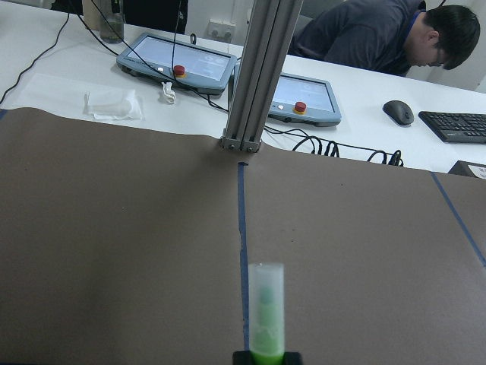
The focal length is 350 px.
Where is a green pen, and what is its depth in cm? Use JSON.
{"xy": [266, 314], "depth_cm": 15.6}
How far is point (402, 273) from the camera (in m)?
0.52
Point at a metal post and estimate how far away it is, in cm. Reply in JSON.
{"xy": [254, 75], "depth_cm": 53.0}
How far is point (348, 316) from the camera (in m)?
0.45
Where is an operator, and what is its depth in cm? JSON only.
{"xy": [380, 34], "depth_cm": 143.7}
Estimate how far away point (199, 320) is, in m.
0.40
